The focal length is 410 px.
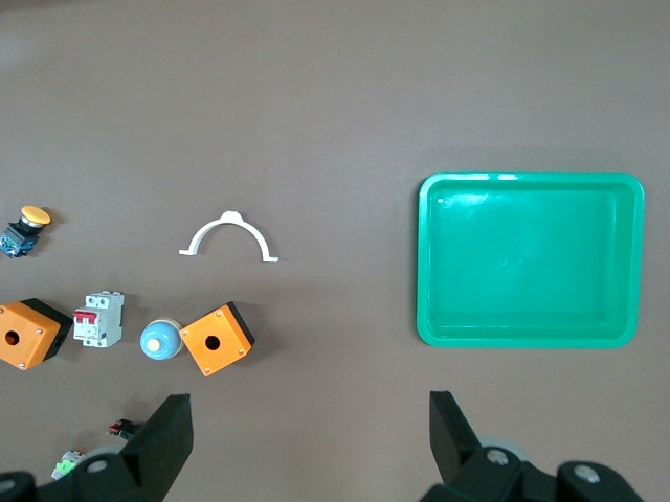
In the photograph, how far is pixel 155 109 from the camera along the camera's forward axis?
62.2 cm

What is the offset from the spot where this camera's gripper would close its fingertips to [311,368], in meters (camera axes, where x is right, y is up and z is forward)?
(-0.031, -0.126, 0.485)

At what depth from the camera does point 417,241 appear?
62.9cm

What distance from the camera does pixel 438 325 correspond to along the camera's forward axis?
634mm

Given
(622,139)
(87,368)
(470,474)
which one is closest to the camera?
(470,474)

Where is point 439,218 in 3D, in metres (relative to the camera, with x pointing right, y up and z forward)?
(0.157, 0.054, 0.626)

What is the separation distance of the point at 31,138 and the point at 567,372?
92.4 cm

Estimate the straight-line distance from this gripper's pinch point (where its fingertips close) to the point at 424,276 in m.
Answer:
0.469

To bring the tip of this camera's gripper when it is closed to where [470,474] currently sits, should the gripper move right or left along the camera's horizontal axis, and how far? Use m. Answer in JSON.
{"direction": "right", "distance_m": 0.043}

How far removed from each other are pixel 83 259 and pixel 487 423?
700mm

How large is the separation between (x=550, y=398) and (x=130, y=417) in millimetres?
682

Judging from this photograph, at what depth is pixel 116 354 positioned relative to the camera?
653mm

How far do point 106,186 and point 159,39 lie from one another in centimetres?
24.2

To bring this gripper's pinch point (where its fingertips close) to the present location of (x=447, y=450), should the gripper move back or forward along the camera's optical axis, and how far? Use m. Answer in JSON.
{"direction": "back", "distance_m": 0.041}

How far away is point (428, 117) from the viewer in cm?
61.4

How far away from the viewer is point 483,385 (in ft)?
2.113

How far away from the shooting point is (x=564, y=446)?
0.649 meters

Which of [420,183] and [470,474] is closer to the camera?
[470,474]

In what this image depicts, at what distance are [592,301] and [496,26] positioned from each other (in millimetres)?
447

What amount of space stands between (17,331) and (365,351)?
51.7 cm

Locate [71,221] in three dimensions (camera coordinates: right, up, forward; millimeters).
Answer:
(-422, 50, 638)

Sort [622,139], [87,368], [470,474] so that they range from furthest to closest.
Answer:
1. [87,368]
2. [622,139]
3. [470,474]

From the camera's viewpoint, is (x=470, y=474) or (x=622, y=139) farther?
(x=622, y=139)

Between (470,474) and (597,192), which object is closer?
(470,474)

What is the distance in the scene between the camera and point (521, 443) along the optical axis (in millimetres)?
650

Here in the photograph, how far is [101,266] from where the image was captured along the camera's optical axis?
0.643 metres

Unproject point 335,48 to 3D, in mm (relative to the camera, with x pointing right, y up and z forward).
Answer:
(-3, 309, 609)
